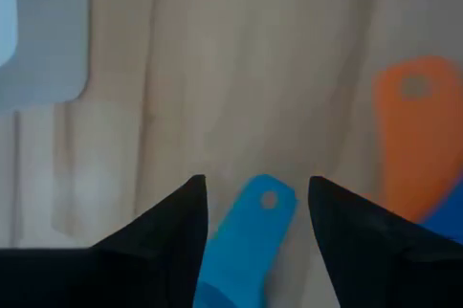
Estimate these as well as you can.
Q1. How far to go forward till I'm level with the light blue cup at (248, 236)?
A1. 3.9 centimetres

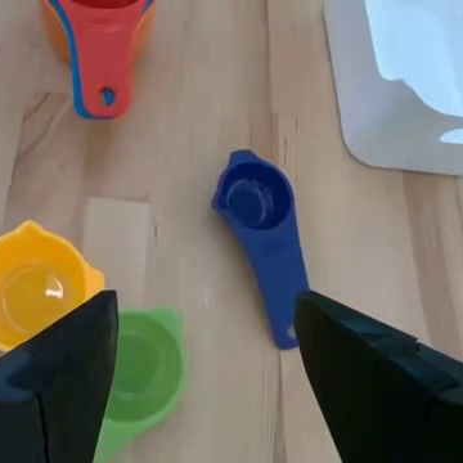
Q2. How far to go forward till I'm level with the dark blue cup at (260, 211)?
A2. 18.7 centimetres

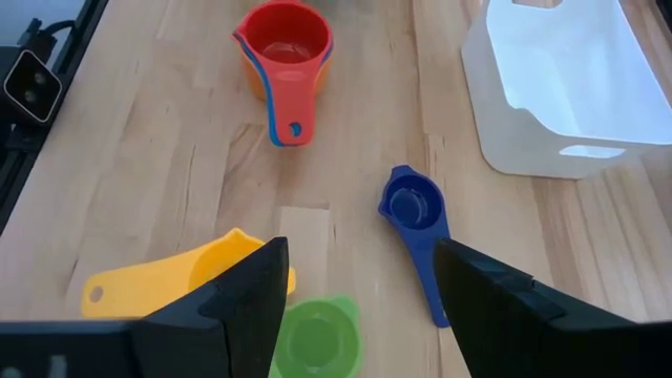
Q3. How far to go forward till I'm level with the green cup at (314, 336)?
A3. 9.2 centimetres

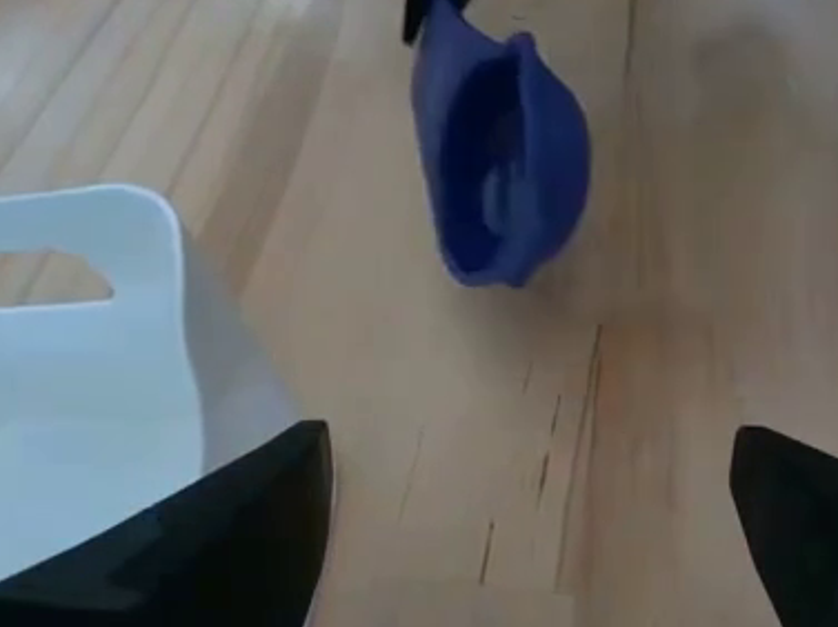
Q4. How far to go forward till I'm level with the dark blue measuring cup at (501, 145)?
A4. 7.1 centimetres

